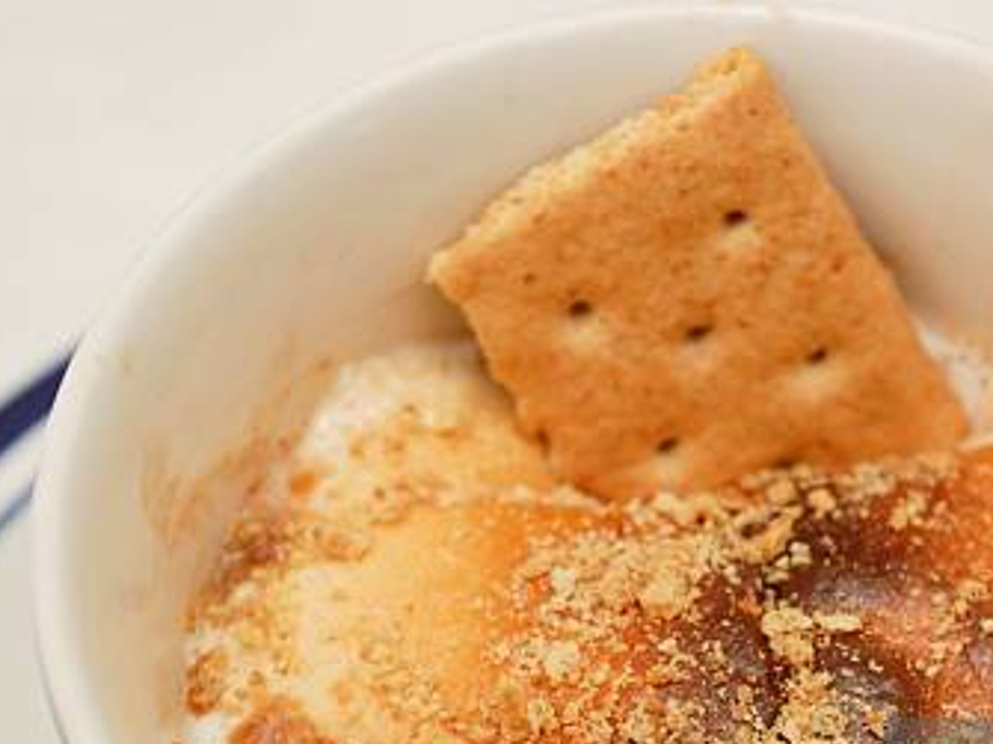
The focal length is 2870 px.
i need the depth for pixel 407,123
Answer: About 19.4cm from the camera.
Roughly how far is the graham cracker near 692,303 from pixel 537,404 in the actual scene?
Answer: 1.3cm
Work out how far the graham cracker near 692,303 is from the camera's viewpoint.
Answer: Estimated at 20.1cm.
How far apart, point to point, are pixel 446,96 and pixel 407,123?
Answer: Roughly 0.3cm in a straight line.
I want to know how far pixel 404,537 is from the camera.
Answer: It's roughly 19.0cm from the lens.
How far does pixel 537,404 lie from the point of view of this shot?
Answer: Its depth is about 20.0cm.
